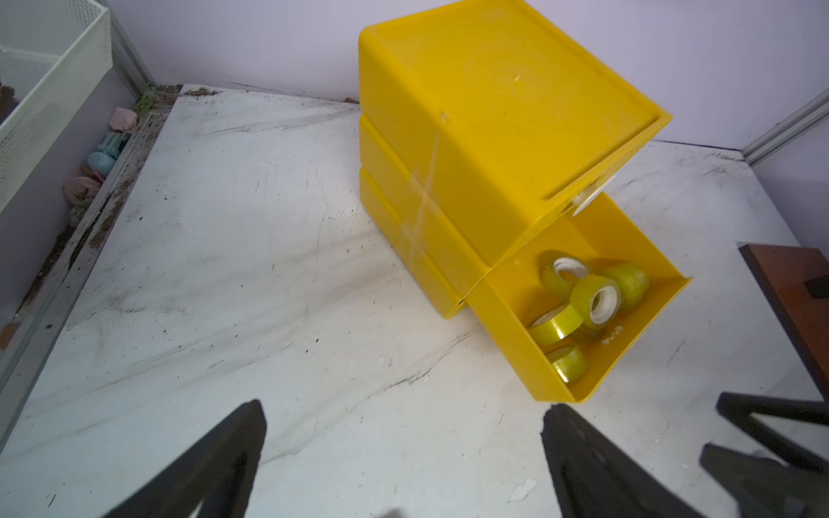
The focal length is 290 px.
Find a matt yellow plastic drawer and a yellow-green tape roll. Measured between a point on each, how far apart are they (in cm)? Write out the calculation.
Matt yellow plastic drawer: pixel (511, 123), depth ≈ 21.8 cm
Yellow-green tape roll: pixel (634, 281), depth ≈ 29.9 cm
Offset in the image plane ≈ 19.6 cm
Depth offset = 29.9 - 21.8 = 8.1 cm
Total distance = sqrt(offset in the image plane^2 + depth offset^2) = sqrt(19.6^2 + 8.1^2) = 21.2 cm
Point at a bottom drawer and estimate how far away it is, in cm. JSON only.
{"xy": [597, 236], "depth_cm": 34.5}
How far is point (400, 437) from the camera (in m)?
0.313
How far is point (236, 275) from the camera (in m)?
0.365
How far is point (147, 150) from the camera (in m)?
0.437
